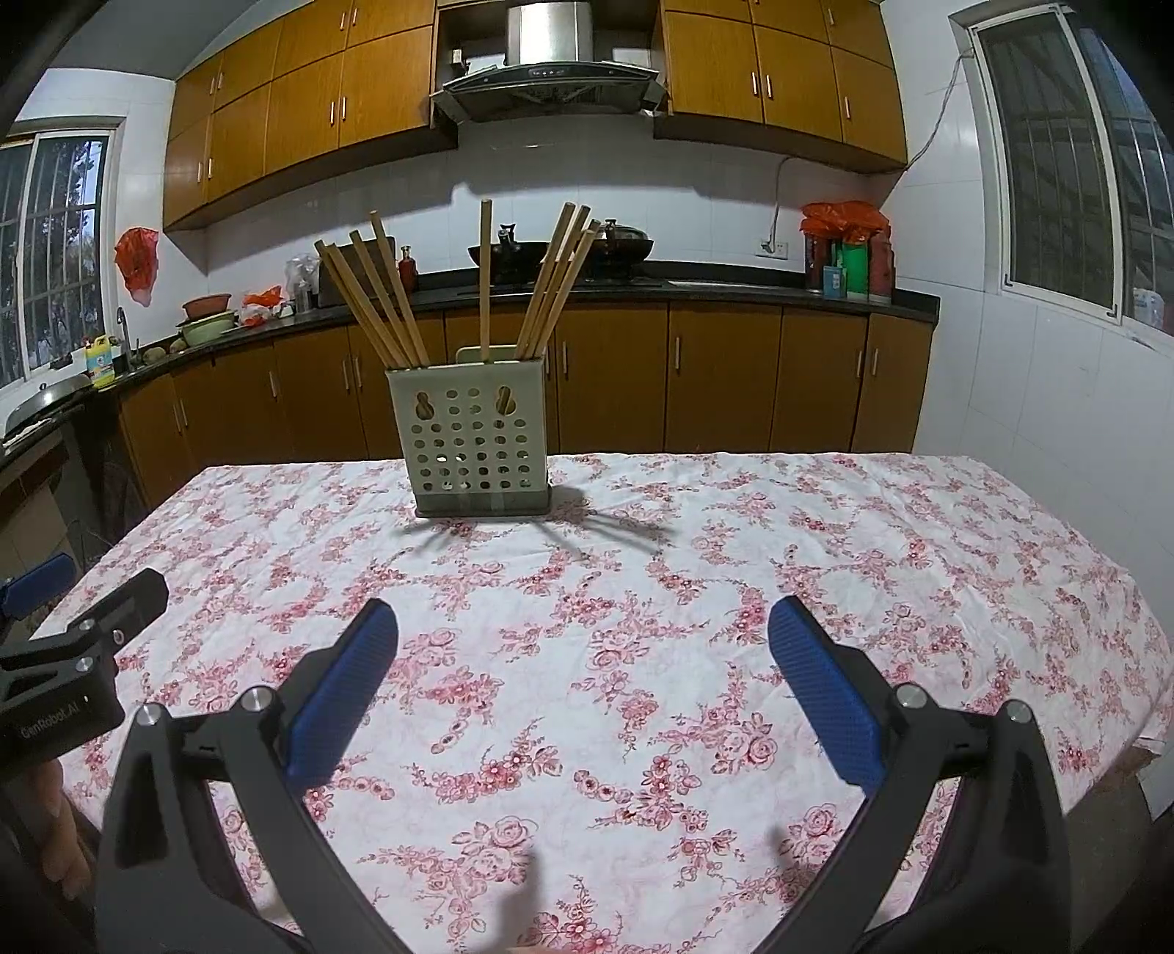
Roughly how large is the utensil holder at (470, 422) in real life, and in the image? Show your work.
Physical size ≈ 15.6 cm
Opposite edges: (464, 348), (472, 515)
Size in the image = sqrt((472 - 464)^2 + (515 - 348)^2) = 167 px
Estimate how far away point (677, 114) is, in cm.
129.2
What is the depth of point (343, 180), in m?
1.640
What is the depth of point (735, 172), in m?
1.664
